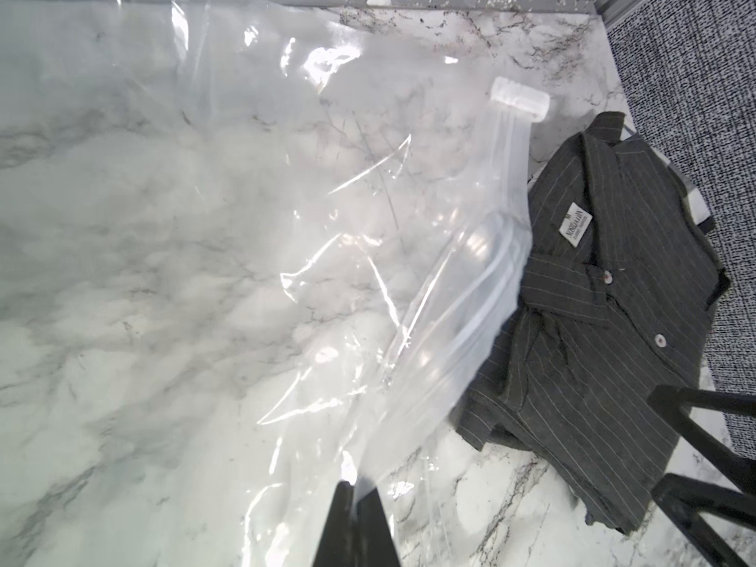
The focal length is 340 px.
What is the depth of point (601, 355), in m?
0.285
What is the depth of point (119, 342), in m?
0.172
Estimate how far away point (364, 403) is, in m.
0.225
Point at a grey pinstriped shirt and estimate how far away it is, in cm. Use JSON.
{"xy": [604, 335], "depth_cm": 29.1}
